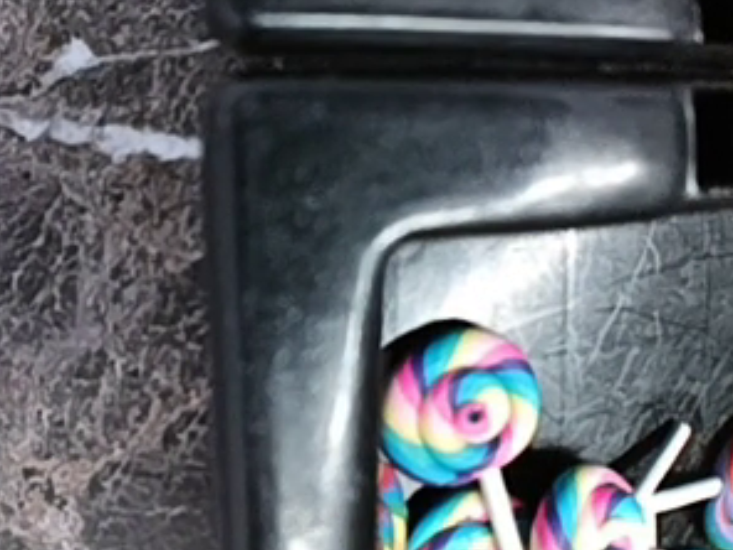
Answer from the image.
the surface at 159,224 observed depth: 0.160 metres
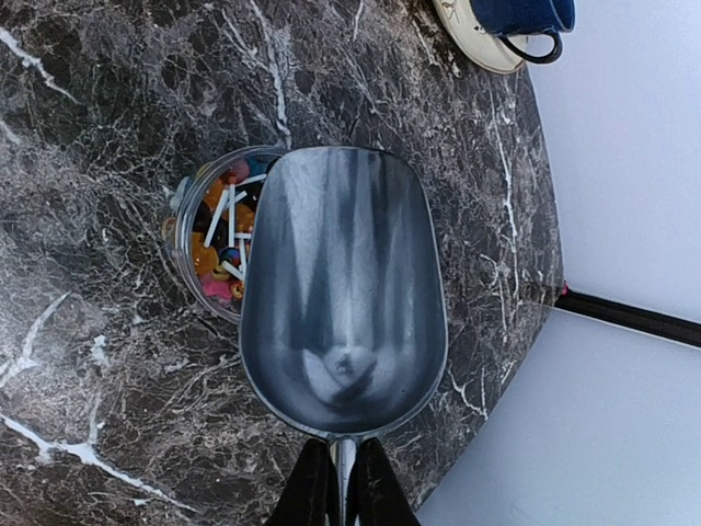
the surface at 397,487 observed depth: 0.068 metres
